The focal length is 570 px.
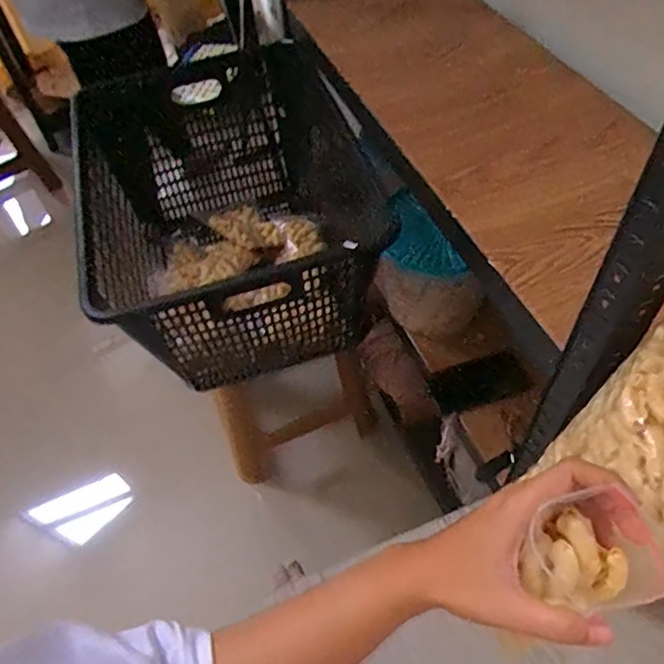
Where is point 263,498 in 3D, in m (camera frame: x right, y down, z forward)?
(-0.183, 0.446, 1.509)

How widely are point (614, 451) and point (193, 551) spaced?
1.37 m

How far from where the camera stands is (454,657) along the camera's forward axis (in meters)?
0.49

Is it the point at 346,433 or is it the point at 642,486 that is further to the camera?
the point at 346,433

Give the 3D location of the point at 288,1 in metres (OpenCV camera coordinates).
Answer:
(-0.086, -0.646, 1.104)

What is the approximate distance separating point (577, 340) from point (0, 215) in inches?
104.65

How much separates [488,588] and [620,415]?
7.15 inches

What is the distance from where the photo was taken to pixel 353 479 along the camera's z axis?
149.1cm

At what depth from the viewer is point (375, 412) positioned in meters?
1.41

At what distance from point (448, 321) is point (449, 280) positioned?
76 millimetres

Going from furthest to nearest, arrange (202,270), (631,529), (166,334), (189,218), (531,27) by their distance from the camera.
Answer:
1. (189,218)
2. (531,27)
3. (202,270)
4. (166,334)
5. (631,529)

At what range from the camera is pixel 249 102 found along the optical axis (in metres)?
1.23

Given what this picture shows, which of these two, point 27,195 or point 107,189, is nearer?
point 107,189

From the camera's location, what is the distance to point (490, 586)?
302 mm

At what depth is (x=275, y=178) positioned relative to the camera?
1333mm

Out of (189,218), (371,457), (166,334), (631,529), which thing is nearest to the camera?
(631,529)

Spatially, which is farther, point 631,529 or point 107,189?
point 107,189

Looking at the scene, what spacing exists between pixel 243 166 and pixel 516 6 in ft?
2.16

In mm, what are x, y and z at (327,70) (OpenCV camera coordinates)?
(-9, -475, 1026)

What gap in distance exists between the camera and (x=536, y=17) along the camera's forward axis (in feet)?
3.76

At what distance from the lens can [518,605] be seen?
11.49 inches

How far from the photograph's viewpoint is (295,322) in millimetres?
872

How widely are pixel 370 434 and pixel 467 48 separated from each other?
903 millimetres
